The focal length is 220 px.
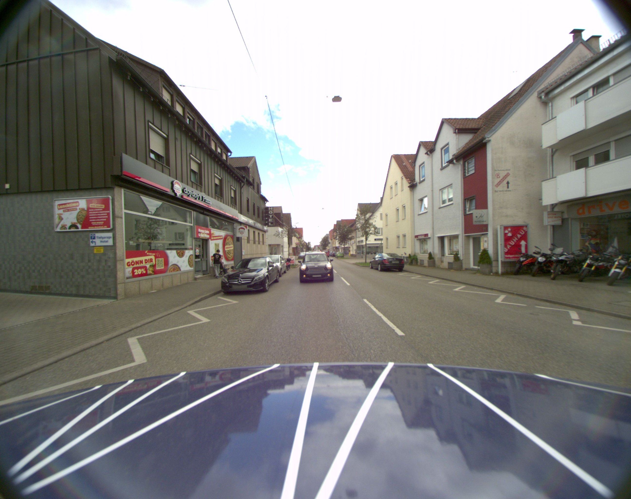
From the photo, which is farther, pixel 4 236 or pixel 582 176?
pixel 582 176

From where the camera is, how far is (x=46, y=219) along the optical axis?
734 centimetres

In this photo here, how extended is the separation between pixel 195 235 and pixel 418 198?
59.9 feet

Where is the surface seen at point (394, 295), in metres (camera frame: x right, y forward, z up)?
(2.95, 8.37, -1.64)

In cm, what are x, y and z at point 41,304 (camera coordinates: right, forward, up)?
(-851, 684, -163)

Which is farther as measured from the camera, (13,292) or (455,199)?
(455,199)

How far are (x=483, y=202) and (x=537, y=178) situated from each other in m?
2.55

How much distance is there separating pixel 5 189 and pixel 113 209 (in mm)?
3889

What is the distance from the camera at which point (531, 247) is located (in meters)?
11.3

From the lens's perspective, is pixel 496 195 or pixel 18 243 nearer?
pixel 18 243

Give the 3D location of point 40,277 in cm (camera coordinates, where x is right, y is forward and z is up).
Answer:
(-929, 744, -86)

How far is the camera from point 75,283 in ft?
23.9

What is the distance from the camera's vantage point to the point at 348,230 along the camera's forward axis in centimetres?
4555

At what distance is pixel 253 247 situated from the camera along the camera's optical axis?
22884 mm

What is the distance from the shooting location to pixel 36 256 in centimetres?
742

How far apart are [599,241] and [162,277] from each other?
20.7 metres

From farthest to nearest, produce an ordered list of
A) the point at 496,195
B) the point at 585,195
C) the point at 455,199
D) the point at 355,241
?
1. the point at 355,241
2. the point at 455,199
3. the point at 496,195
4. the point at 585,195

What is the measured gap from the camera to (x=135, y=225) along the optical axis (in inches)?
450

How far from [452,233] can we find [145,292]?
57.6ft

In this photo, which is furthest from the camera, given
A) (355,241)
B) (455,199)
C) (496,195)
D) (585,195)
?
(355,241)

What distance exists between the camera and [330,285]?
1084 cm

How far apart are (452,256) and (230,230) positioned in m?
16.6

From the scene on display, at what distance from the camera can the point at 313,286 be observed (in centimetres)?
1077
